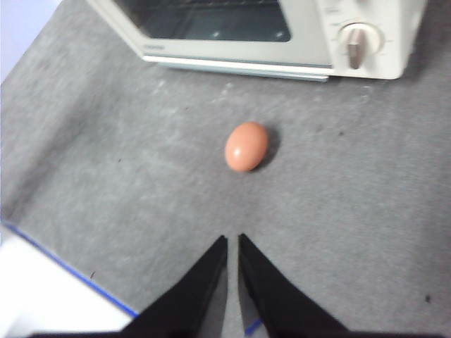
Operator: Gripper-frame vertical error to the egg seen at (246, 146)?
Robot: down: 26 millimetres
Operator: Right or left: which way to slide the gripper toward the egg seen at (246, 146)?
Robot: right
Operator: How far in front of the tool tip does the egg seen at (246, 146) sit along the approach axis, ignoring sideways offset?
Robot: around 213 millimetres
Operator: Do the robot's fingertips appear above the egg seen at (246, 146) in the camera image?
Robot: no
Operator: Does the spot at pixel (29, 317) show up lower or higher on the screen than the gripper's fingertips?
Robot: lower
